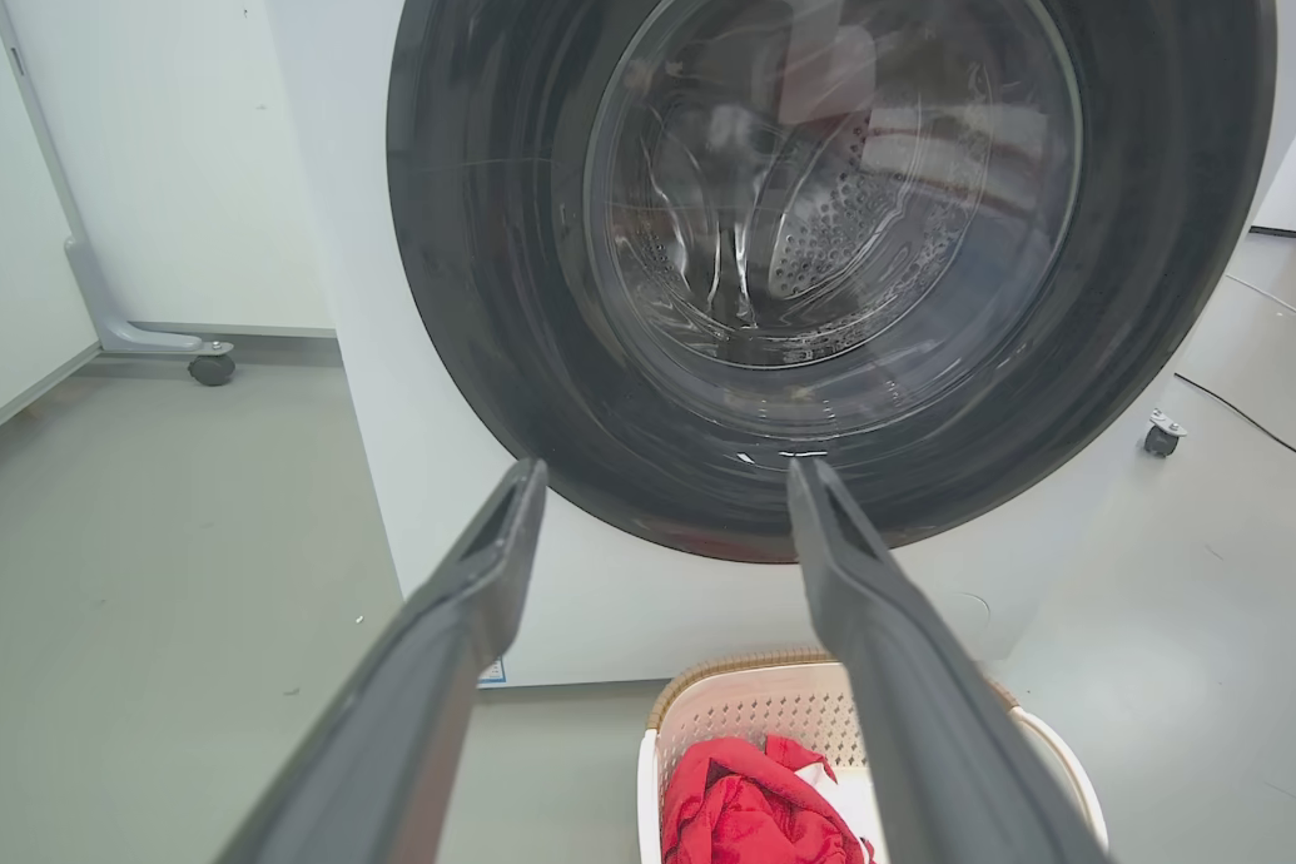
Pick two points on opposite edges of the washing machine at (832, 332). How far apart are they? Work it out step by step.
True size ≈ 56.7 cm
Opposite edges: (338, 332), (1186, 332)
Size in pixels = 1186 - 338 = 848 px
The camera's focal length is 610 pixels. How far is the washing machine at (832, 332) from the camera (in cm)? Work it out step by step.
Distance from the camera = focal length × true size / size in pixels = 610 × 56.7 / 848 = 40.8 cm
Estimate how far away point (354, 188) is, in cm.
34.3
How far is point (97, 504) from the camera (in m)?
0.791
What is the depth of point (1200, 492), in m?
1.044
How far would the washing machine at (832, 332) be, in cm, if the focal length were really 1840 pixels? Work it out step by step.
Distance from the camera = focal length × true size / size in pixels = 1840 × 56.7 / 848 = 123.0 cm
